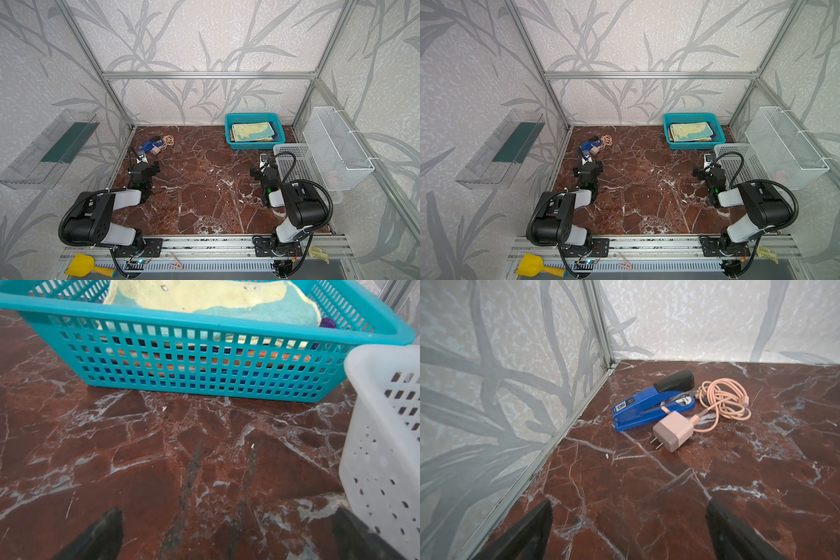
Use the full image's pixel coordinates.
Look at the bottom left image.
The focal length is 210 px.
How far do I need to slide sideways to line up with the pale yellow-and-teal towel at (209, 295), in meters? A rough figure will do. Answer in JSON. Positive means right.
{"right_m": -0.02}
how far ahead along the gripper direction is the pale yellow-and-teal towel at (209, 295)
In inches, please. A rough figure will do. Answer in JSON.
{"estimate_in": 10}
